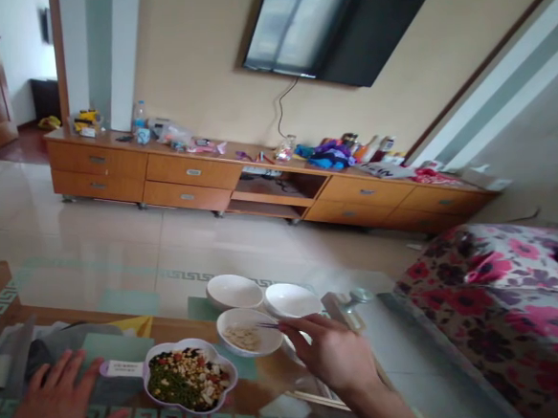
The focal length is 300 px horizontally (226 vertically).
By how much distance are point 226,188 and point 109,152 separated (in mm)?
698

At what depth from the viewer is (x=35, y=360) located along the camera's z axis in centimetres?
45.7

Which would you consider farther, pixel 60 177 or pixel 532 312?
pixel 60 177

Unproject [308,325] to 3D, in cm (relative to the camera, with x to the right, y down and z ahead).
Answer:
(4.5, 20.7, 40.9)

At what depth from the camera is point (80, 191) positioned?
157.3cm

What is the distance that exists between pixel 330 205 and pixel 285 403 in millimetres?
1608

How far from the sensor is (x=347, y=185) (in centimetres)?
207.2

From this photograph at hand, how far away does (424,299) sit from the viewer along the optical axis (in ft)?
4.659

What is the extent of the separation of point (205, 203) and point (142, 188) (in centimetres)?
39.8

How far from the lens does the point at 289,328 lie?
0.424 m

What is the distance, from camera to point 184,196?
175.6 centimetres

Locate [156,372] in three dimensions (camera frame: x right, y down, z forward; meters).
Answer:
(-0.171, 0.325, 0.369)

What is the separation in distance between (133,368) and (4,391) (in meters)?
0.489

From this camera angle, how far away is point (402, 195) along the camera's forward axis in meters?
2.274

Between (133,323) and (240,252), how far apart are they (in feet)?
3.933

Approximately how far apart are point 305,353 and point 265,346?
173 mm

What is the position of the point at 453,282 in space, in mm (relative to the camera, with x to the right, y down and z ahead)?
(606, 369, 1306)

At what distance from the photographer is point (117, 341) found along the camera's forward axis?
407 millimetres

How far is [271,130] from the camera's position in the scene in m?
2.245
